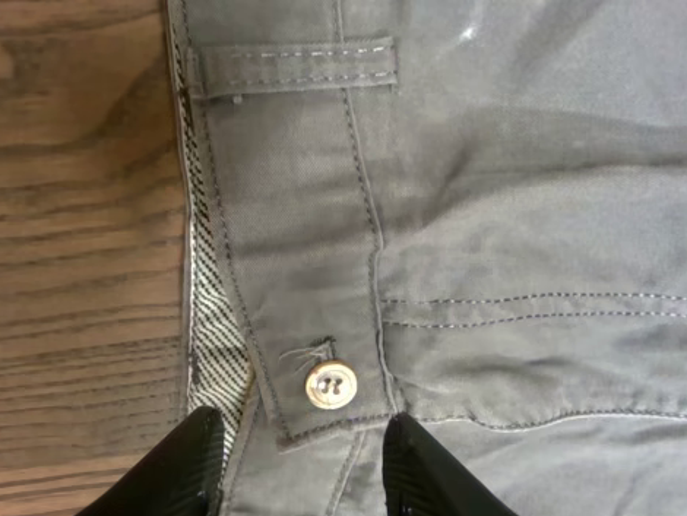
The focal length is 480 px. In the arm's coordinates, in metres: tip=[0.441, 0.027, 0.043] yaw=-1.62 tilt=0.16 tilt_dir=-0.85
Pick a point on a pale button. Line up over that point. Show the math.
Pale button: pixel (332, 380)
Going straight down, the gripper lands at: (285, 322)
Offset right in the image ≈ 0.015 m
Offset up in the image ≈ -0.021 m
Image right, in the arm's axes = (cos(yaw), sin(yaw)) = (cos(-1.62), sin(-1.62)) = (-0.049, -0.999)
Image up, in the arm's axes = (-sin(yaw), cos(yaw)) = (0.999, -0.049)
Move = offset right × image right + offset up × image up = 0.015 × (-0.049, -0.999) + (-0.021) × (0.999, -0.049) = (-0.022, -0.014) m
Target = tip + move = (0.441, 0.027) + (-0.022, -0.014) = (0.419, 0.013) m
Distance to move = √((-0.022)² + (-0.014)²) = 0.026 m
Lined up before moving (within 0.02 m)? 0.026 ≥ 0.02, so no
